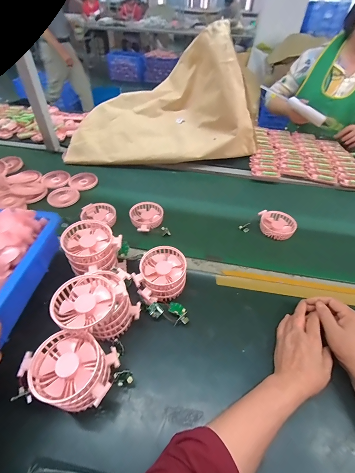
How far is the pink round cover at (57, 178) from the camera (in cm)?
78.7
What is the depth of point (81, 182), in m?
0.774
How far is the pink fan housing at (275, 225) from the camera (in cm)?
64.5
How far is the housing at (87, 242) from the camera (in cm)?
45.7
